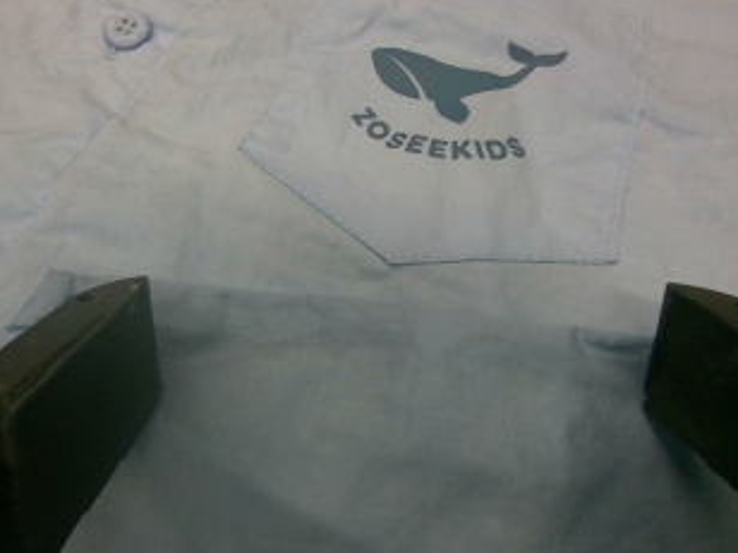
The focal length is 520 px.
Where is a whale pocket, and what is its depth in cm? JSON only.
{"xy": [444, 128], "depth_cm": 12.4}
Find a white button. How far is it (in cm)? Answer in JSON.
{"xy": [128, 27], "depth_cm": 14.0}
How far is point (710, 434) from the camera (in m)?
0.072
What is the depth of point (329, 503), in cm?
8.6
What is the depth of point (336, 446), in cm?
9.0
